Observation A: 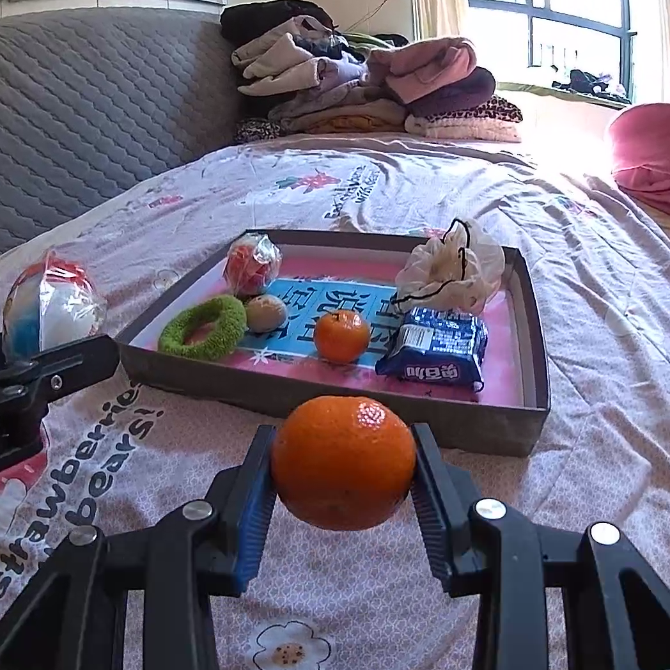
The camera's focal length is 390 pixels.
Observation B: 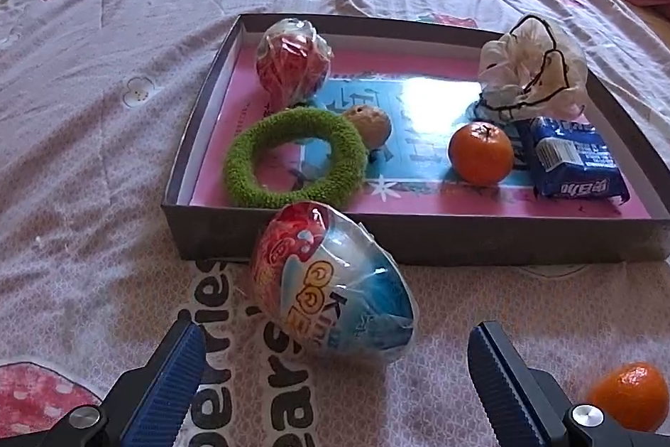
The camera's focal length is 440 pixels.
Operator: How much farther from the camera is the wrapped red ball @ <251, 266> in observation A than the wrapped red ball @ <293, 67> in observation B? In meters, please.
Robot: 0.074
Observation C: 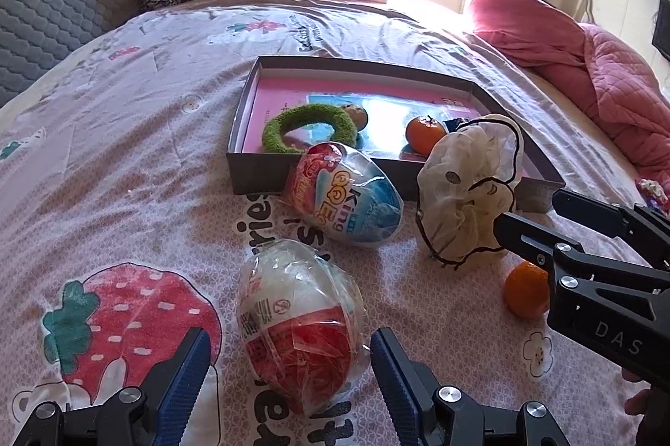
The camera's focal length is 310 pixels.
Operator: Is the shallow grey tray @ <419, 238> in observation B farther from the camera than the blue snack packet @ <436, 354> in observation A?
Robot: no
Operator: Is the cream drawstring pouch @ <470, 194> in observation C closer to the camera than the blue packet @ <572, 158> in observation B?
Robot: yes
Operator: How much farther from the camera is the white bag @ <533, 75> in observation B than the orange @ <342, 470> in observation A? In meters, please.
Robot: 0.206
